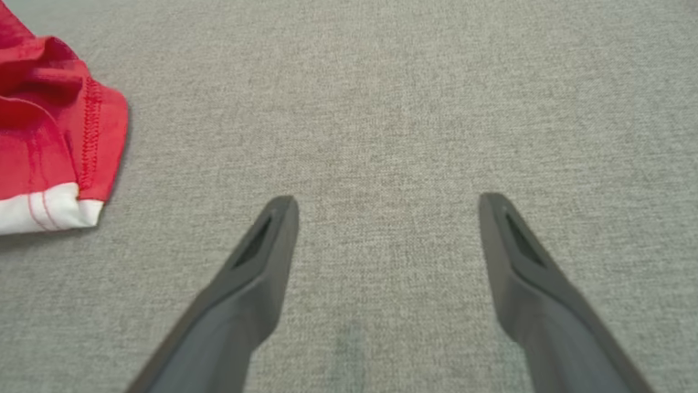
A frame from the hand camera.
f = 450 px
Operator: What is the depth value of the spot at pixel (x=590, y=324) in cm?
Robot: 7.1
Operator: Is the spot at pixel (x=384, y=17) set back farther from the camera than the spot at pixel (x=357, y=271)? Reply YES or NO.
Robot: YES
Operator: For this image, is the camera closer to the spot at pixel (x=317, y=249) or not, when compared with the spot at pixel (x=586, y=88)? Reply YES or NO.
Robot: YES
